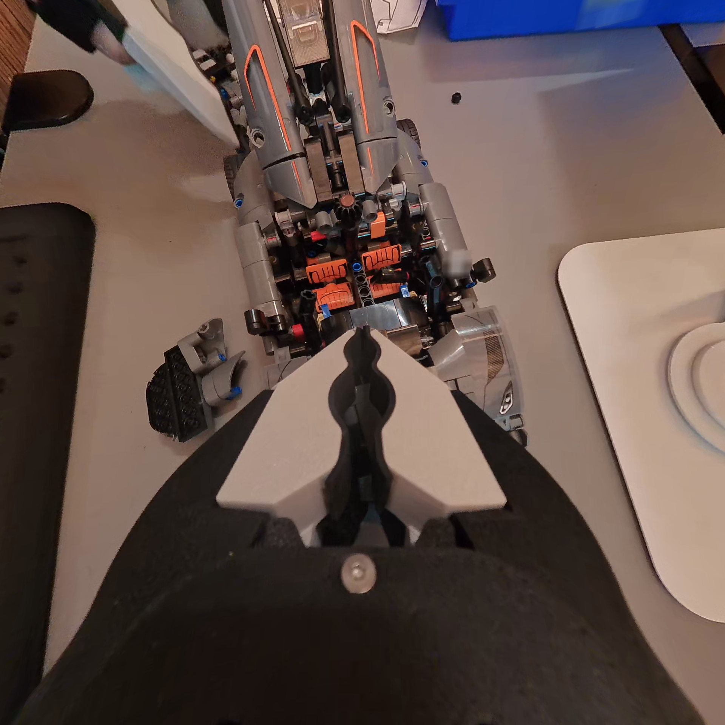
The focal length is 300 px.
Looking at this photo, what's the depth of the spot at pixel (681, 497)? 171 mm
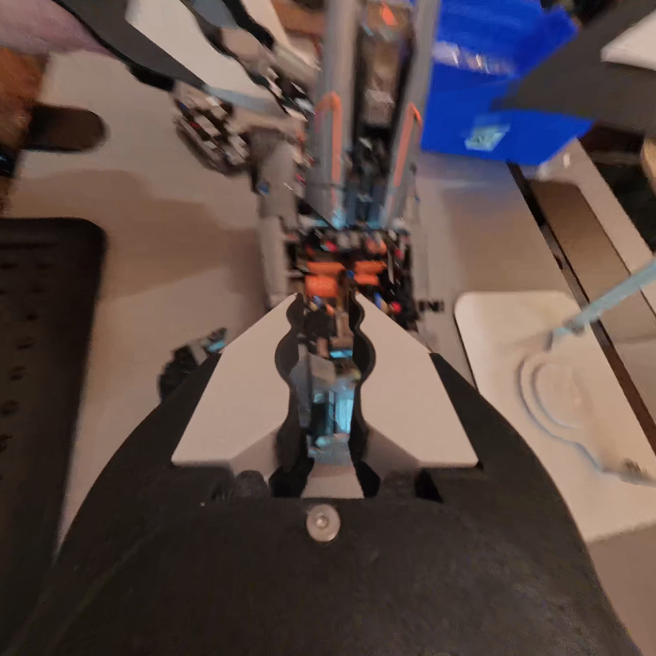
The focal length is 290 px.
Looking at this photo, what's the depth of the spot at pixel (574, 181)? 440 mm
